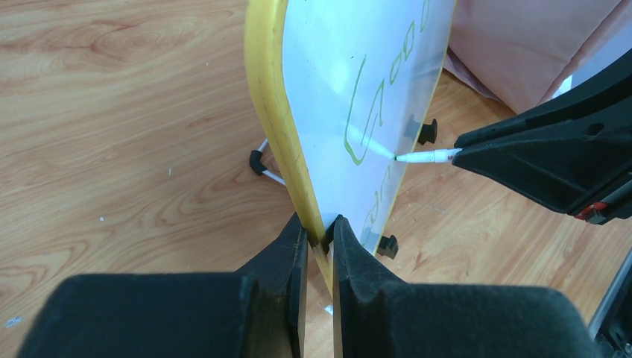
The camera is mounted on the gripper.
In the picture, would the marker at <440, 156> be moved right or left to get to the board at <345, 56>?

Left.

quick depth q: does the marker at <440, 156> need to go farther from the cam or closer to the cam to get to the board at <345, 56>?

Closer.

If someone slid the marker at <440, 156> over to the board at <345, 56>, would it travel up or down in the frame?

Up.

